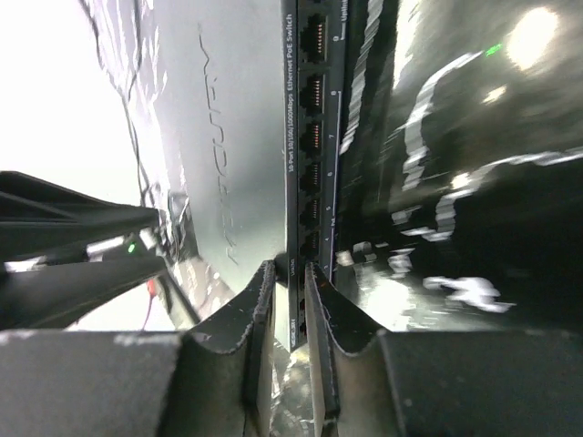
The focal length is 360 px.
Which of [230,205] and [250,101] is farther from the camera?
[230,205]

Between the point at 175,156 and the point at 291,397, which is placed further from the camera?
the point at 175,156

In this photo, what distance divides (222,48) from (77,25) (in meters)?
0.405

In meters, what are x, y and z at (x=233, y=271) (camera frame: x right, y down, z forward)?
(-0.034, 0.027, 0.195)

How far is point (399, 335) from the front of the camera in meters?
0.034

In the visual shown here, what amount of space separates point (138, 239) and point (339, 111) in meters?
0.492

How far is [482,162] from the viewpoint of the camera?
0.091 metres

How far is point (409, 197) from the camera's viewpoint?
113 millimetres

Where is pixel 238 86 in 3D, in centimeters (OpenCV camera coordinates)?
(-2.1, -5.1, 13.3)

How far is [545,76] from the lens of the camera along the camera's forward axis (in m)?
0.074

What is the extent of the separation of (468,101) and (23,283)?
20.3 cm

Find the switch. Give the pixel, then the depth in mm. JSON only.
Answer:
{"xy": [232, 137], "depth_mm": 150}

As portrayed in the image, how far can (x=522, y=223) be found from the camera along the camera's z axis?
0.088m

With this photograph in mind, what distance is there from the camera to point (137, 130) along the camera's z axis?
35.8 cm

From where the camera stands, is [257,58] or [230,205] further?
[230,205]

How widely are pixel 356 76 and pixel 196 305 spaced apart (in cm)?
34.3

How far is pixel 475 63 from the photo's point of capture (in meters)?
0.084

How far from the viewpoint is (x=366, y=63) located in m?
0.109
